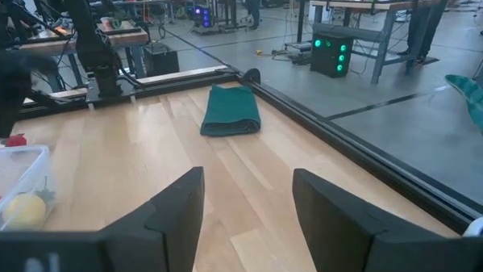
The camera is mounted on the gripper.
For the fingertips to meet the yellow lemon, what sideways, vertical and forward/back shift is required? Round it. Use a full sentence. To bring the fingertips to the yellow lemon, the gripper must move 0.24 m left, 0.12 m down and 0.16 m forward.
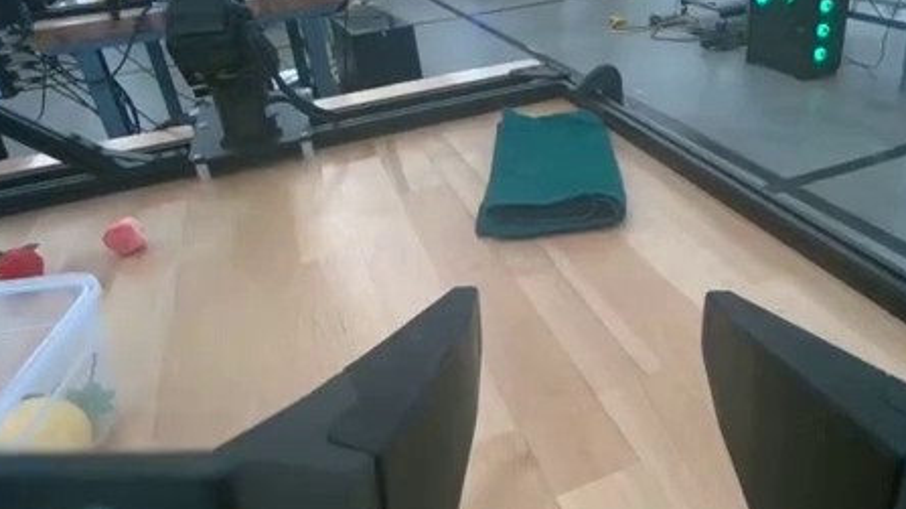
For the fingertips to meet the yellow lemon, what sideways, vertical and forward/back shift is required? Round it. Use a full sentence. To bring the fingertips to the yellow lemon, the gripper must move 0.24 m left, 0.14 m down and 0.15 m forward.
